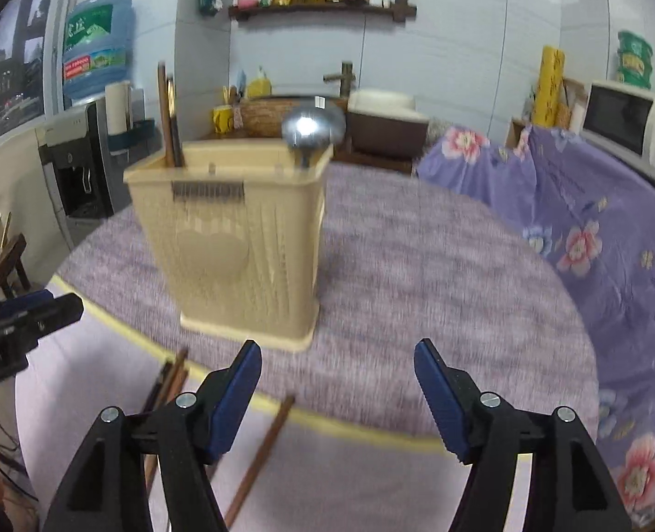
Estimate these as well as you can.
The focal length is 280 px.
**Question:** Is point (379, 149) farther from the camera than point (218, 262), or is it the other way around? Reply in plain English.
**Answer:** That would be point (379, 149).

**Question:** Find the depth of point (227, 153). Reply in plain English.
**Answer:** Roughly 205mm from the viewpoint.

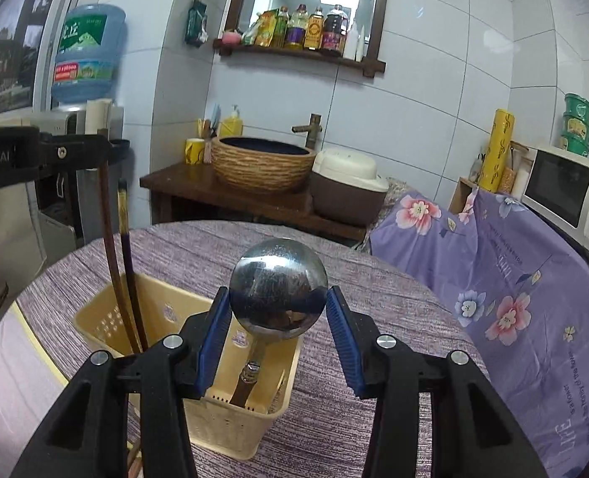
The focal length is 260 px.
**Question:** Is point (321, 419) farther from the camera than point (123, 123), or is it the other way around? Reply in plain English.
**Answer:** That would be point (123, 123).

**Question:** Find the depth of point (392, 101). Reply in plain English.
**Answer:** Roughly 953mm from the viewpoint.

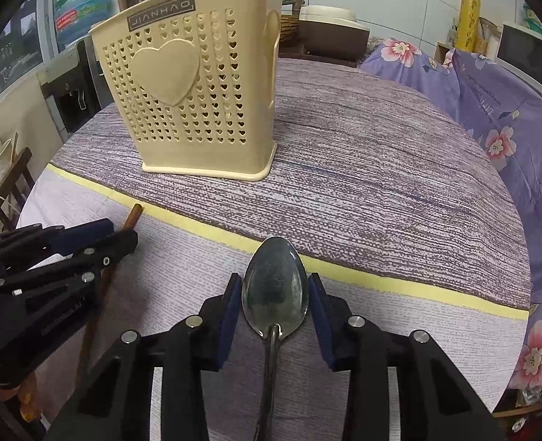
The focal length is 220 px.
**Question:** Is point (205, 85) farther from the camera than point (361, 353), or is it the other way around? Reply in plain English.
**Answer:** That would be point (205, 85).

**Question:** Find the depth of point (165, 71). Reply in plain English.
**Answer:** Roughly 110mm from the viewpoint.

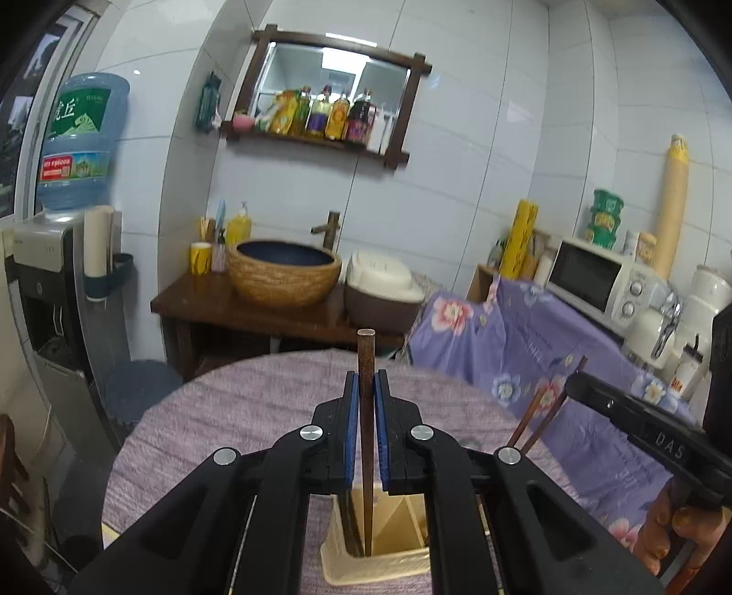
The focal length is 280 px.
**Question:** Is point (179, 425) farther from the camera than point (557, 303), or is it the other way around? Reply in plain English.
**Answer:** That would be point (557, 303).

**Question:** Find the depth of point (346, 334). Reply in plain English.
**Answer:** Roughly 789mm from the viewpoint.

